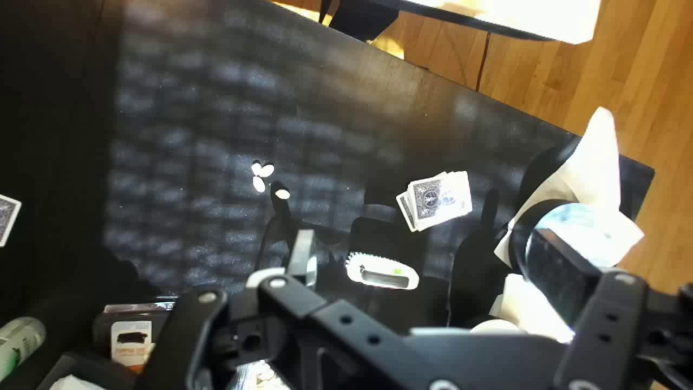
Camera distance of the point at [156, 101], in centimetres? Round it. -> 52 centimetres
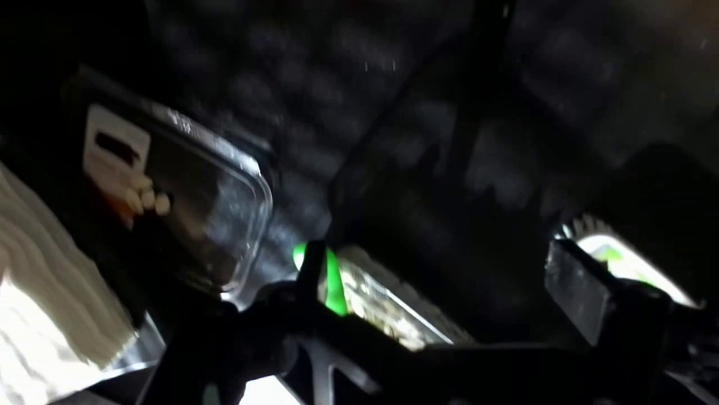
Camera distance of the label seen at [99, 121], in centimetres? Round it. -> 32 centimetres
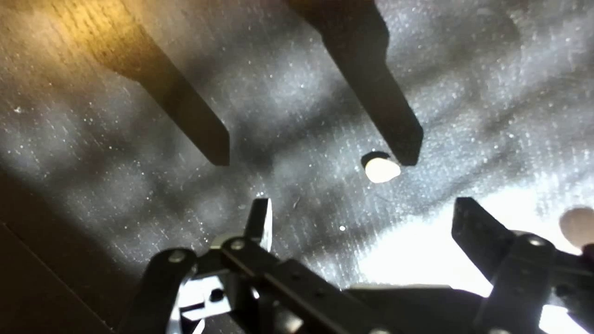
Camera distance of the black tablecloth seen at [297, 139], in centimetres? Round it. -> 16 centimetres
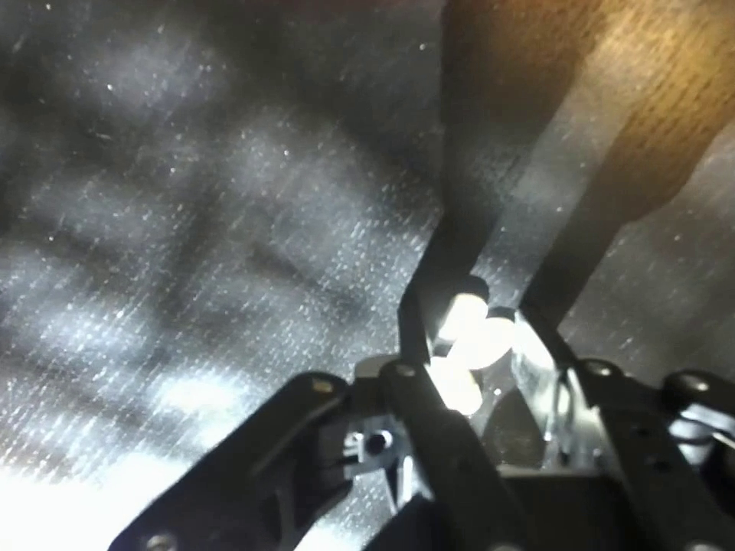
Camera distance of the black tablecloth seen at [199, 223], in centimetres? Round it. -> 16 centimetres
